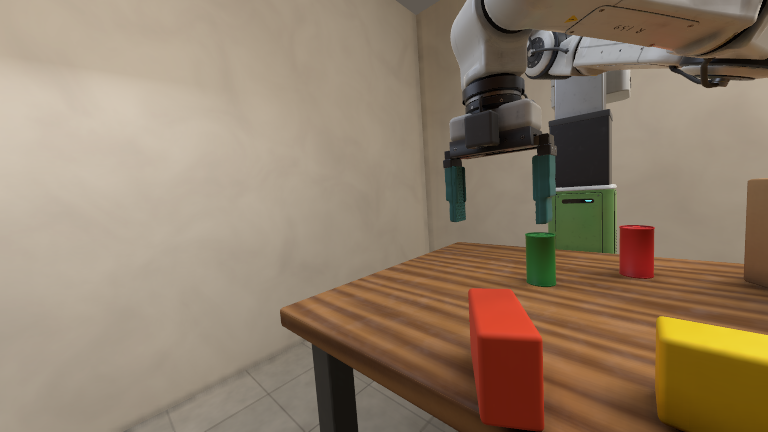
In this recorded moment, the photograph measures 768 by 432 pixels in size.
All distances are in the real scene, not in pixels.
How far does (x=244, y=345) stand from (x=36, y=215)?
1.053 m

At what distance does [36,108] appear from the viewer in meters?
1.012

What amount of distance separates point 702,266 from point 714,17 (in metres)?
0.740

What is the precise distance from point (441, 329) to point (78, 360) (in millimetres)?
1526

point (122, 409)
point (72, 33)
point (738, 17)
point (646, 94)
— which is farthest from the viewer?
point (646, 94)

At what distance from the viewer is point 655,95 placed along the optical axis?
5.489 feet

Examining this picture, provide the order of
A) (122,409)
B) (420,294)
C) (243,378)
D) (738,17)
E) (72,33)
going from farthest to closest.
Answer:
(243,378), (122,409), (72,33), (420,294), (738,17)

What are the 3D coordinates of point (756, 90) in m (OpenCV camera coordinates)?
(1.968, -0.663, 1.423)

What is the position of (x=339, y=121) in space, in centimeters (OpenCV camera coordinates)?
(-33.8, -71.8, 204.7)

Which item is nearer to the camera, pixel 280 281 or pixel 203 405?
pixel 203 405

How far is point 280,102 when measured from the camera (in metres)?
1.707

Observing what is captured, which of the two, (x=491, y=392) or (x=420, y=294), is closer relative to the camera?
(x=491, y=392)

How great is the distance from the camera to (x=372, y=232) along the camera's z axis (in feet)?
7.582

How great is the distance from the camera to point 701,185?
158.7 centimetres

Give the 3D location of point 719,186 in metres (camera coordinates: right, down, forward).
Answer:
(1.920, -0.169, 1.542)

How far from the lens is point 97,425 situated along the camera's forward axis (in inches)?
44.55

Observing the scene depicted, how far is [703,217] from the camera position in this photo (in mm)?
1595

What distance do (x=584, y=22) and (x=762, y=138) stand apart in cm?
215.6

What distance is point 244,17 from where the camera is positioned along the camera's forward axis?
154.7 cm

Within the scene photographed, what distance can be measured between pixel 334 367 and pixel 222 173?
129.7 centimetres

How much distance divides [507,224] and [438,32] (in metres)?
1.945

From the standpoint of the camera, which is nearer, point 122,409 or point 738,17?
point 738,17

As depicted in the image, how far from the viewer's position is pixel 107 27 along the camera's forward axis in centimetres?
114.7
